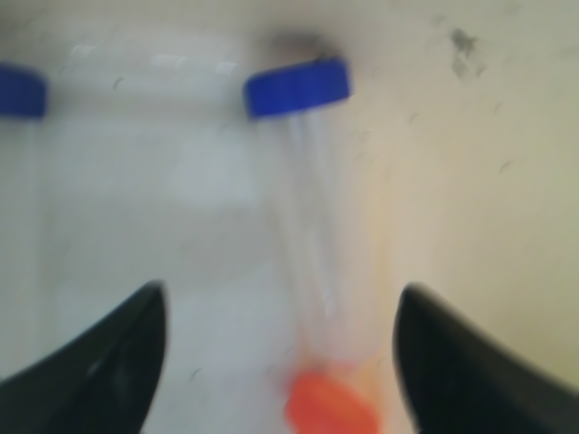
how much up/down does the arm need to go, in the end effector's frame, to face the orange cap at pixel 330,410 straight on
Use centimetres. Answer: down: 5.3 centimeters
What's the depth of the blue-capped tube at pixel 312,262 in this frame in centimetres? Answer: 16.9 centimeters
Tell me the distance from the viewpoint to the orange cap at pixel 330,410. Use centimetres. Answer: 15.8 centimeters
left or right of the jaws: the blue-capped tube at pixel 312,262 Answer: right
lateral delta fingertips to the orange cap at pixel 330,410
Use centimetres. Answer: right: 1.6 centimeters
